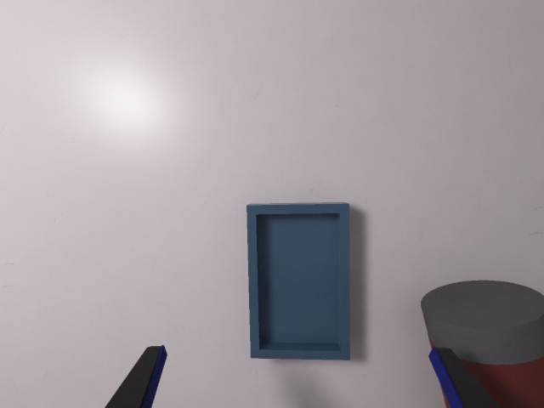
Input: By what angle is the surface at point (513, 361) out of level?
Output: Around 8°
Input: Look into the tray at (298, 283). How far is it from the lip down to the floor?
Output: Around 8 mm
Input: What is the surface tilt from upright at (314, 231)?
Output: Around 90°
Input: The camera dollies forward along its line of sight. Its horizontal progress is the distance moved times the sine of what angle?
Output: Around 6°
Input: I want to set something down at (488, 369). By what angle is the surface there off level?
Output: Around 30°
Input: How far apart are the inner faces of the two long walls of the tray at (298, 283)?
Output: Around 43 mm
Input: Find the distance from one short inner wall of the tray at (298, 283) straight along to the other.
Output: Around 73 mm
